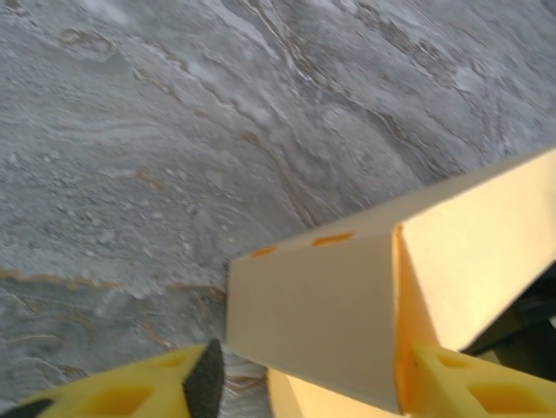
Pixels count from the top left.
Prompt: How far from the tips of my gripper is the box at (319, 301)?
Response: 0.025 metres.

